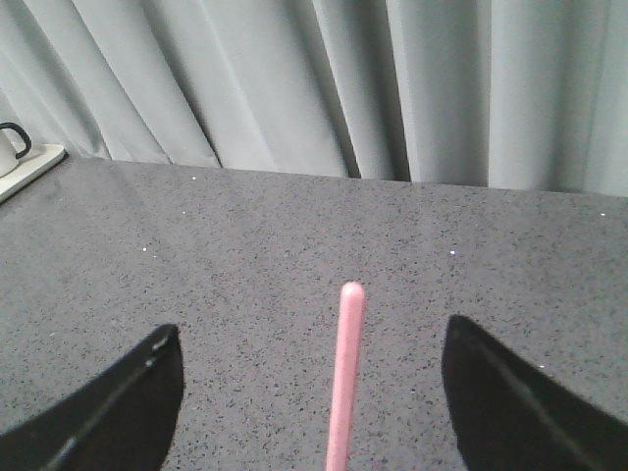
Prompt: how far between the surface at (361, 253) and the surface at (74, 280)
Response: 33.2 centimeters

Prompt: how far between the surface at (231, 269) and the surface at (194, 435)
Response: 17.8 centimeters

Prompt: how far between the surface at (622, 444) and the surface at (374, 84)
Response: 47.9 centimeters

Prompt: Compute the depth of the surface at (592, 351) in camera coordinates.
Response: 33.2 centimeters

